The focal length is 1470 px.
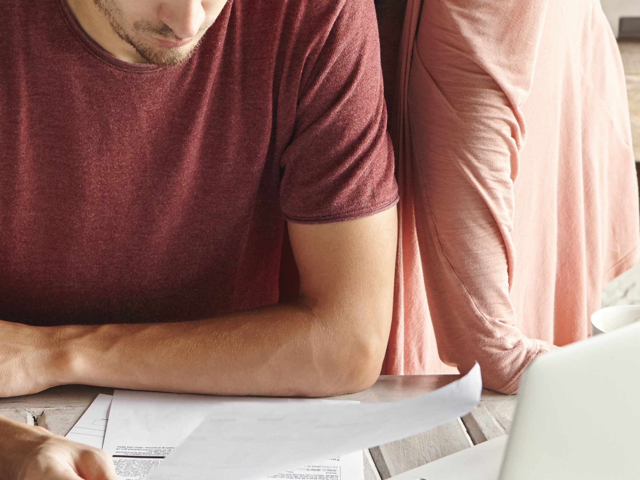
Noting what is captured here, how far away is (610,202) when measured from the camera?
5.57 ft

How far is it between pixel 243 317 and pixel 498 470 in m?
0.30

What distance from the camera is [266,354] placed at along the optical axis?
1.22m

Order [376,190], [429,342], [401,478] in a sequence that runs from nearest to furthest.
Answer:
[401,478], [376,190], [429,342]

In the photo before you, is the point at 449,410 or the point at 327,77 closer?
the point at 449,410

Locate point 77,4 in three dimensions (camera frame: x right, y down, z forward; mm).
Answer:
(-207, -201, 1244)

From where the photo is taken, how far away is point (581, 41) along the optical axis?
1559mm

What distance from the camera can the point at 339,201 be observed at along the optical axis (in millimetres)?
1253

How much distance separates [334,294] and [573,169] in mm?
442

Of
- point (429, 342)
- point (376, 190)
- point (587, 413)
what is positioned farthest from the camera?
point (429, 342)

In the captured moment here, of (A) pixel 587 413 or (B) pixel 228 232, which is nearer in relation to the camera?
(A) pixel 587 413

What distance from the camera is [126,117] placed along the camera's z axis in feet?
4.15

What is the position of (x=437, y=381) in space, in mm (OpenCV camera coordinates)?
(102, 122, 1279)

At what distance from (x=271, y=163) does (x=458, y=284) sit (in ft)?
0.68

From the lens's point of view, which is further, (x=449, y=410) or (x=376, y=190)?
(x=376, y=190)

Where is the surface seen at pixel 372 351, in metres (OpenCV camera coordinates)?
(0.04, 0.09, 1.24)

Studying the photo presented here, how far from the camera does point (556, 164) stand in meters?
1.55

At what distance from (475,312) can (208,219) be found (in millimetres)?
259

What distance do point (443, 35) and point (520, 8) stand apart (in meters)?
0.07

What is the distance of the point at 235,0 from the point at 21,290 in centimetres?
33

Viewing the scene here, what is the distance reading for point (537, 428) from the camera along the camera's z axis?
0.80 meters

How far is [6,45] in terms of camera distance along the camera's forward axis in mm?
1235

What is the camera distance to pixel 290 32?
126 centimetres
